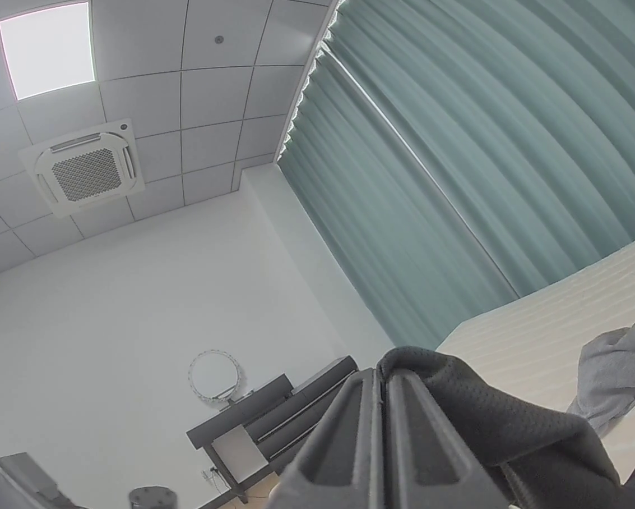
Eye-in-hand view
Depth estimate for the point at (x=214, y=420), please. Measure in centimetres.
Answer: 230.4 cm
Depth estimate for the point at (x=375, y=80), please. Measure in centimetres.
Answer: 190.1 cm
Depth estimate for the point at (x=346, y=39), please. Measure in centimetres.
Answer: 195.2 cm
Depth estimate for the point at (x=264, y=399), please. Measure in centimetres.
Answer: 248.4 cm
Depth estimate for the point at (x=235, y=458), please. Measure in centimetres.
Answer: 240.0 cm
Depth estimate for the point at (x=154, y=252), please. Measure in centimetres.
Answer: 306.8 cm
